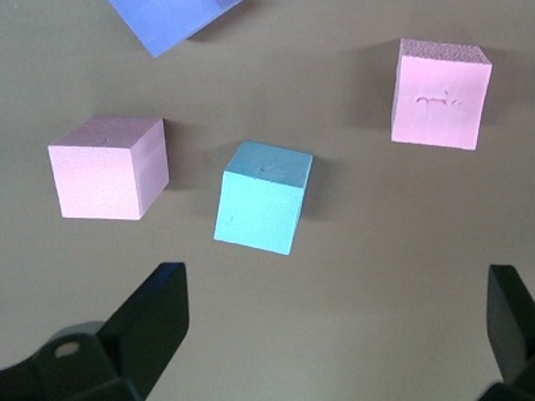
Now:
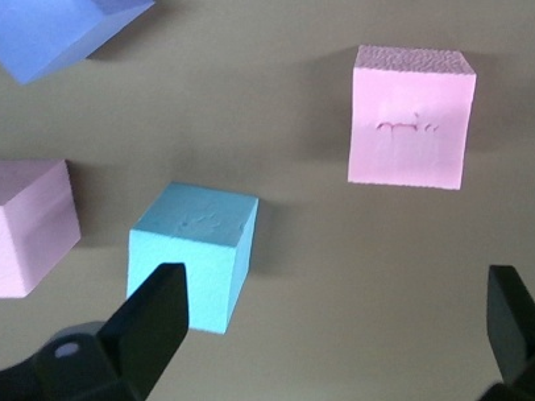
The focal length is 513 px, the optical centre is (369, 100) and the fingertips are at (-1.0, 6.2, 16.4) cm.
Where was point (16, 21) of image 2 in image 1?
[155, 11]
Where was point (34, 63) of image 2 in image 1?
[165, 42]
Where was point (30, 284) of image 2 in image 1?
[142, 211]
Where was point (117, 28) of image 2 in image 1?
[215, 17]
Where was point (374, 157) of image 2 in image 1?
[413, 123]
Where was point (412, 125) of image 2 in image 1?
[442, 100]
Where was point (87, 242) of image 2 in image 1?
[175, 185]
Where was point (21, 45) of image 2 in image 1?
[157, 28]
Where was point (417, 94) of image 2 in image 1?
[447, 77]
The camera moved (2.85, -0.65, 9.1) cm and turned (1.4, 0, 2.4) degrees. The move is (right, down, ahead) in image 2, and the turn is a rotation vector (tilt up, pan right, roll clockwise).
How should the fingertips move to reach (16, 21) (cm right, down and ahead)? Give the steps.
Same point in image 1: (155, 11)
Lens distortion: small
With the camera's turn undone = (155, 11) rotated by (-1.4, 0, -2.4) degrees = (153, 33)
Parallax in x = 153 − 16 = 137 px
Pixels from centre = 153 − 369 = -216 px
Depth = (focal length × move right − pixels from centre × move ahead) / parallax = (513 × 2.85 − (-216) × 9.1) / 137 = (1462.05 − (-1965.6)) / 137 = 3427.65 / 137 = 25.0 cm
Right of the camera ≈ -17.4 cm
Down from the camera ≈ -3.9 cm
Offset = (right, down, depth) − fingertips = (-17.4, -3.9, 25.0) − (-1.0, 6.2, 16.4) = (-16.4, -10.1, 8.6) cm
If I closed now, would that point be between the fingertips? no
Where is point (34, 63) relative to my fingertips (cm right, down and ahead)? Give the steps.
Same point in image 1: (165, 42)
Lens distortion: small
With the camera's turn undone = (165, 42) rotated by (-1.4, 0, -2.4) degrees = (163, 63)
Parallax in x = 163 − 34 = 129 px
Pixels from centre = 163 − 369 = -206 px
Depth = (focal length × move right − pixels from centre × move ahead) / parallax = (513 × 2.85 − (-206) × 9.1) / 129 = (1462.05 − (-1874.6)) / 129 = 3336.65 / 129 = 25.9 cm
Right of the camera ≈ -17.1 cm
Down from the camera ≈ -1.9 cm
Offset = (right, down, depth) − fingertips = (-17.1, -1.9, 25.9) − (-1.0, 6.2, 16.4) = (-16.1, -8.1, 9.5) cm
If I closed now, would that point be between the fingertips? no
